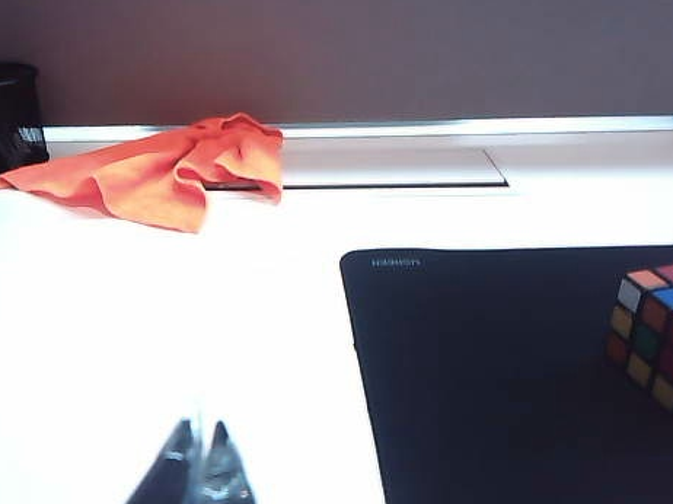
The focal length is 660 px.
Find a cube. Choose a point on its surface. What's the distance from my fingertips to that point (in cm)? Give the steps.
Where the fingertips would meet: at (199, 447), depth: about 9.5 cm
Cube: at (662, 340), depth: about 35.9 cm
Ahead = object depth - fingertip depth = 35.9 - 9.5 = 26.4 cm
Right of the fingertips: about 22.4 cm
Down from the fingertips: about 4.7 cm
Straight-line distance = sqrt(ahead^2 + right^2 + down^2) = sqrt(26.4^2 + 22.4^2 + 4.7^2) = 34.9 cm
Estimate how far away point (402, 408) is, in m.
0.367
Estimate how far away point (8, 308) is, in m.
0.472
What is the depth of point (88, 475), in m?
0.338
